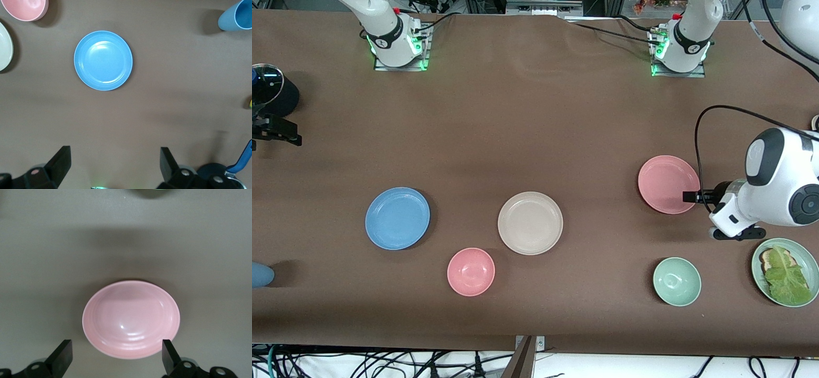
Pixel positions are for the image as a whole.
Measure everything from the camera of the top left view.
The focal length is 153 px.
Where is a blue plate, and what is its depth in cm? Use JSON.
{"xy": [103, 60], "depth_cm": 52.8}
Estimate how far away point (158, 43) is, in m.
0.512
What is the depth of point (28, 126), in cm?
61.0
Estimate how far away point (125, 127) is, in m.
0.594
